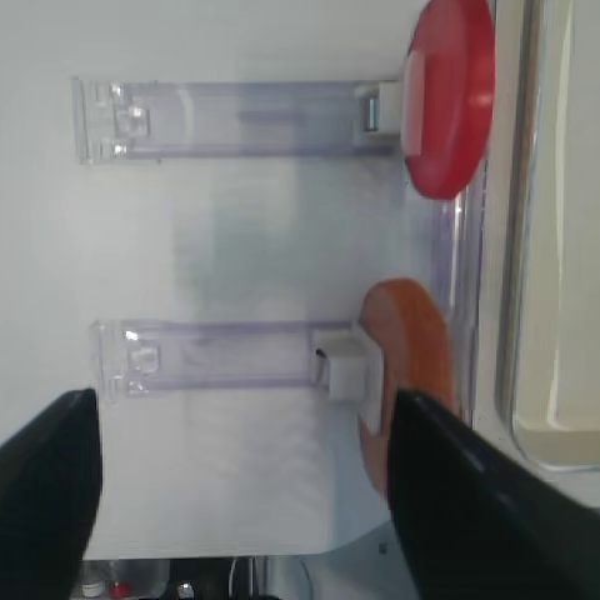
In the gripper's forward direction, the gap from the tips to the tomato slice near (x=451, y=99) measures 12 cm.
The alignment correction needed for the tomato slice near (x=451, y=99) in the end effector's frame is 8 cm right and 5 cm up.
